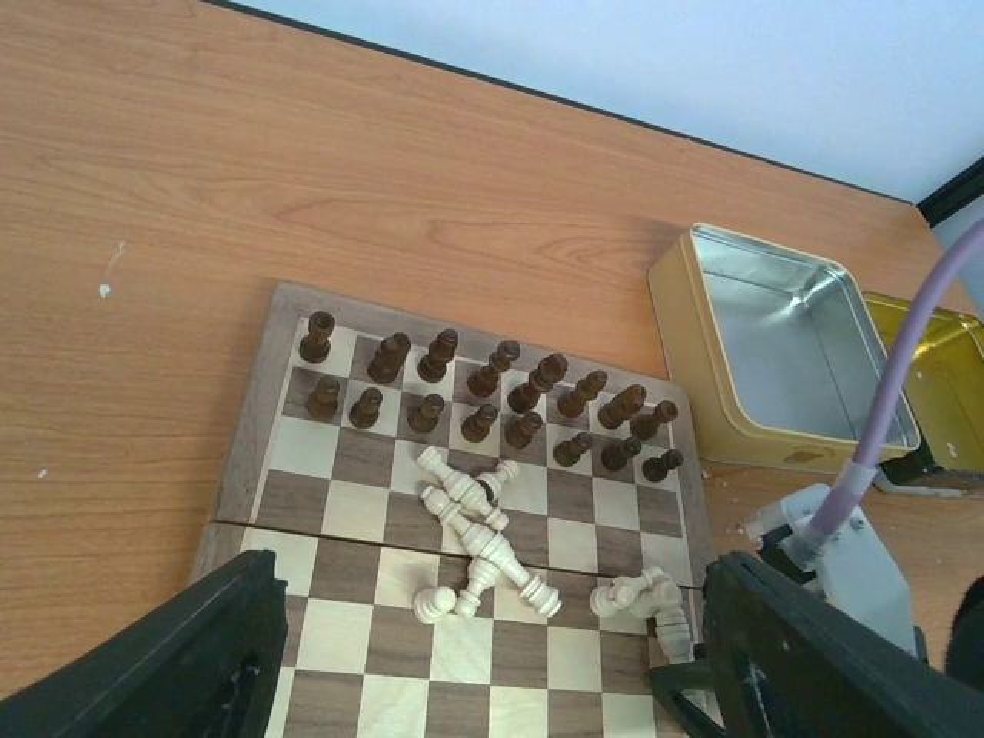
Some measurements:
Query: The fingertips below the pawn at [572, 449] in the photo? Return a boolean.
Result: True.
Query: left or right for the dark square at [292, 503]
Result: Should be left.
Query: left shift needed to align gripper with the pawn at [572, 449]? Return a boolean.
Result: False
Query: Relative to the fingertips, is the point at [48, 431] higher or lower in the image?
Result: In the image, the point at [48, 431] appears higher than the fingertips.
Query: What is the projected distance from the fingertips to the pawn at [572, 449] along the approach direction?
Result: About 22.8 cm, forward only.
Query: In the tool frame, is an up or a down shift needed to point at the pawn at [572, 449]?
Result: In the end effector's frame, the vertical direction toward the pawn at [572, 449] is down.
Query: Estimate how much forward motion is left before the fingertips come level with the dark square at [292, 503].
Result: About 16.6 cm along the axis.
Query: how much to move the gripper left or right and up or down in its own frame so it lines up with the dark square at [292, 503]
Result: Go 9.8 cm to the left and 10.9 cm down.
